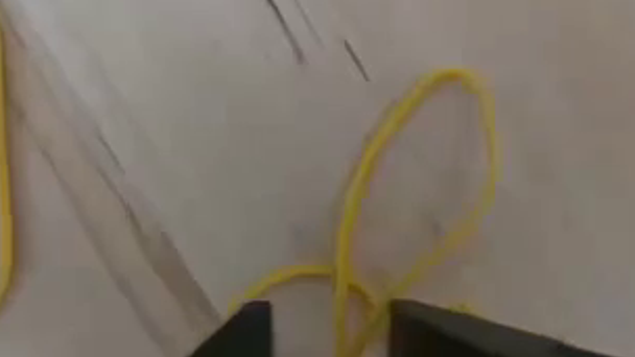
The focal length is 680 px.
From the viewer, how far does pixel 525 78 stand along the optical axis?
0.386ft

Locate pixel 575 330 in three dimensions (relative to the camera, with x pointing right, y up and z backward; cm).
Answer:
(4.6, -2.7, -12.2)

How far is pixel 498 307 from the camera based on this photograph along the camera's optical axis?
12.0 centimetres

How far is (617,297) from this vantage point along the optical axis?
123mm

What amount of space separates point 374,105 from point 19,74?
59mm

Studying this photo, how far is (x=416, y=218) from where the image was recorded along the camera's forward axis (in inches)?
4.61

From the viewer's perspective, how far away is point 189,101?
0.364ft

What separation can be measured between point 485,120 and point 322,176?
1.15 inches

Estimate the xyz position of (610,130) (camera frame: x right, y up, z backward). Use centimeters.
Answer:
(5.0, 0.8, -12.0)

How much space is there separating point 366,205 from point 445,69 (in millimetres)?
26

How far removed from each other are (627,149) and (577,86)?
0.047 ft

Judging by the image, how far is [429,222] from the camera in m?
0.117

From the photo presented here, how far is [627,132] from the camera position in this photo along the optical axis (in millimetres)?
121

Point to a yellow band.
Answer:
(397,228)

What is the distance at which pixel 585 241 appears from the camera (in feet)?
0.397
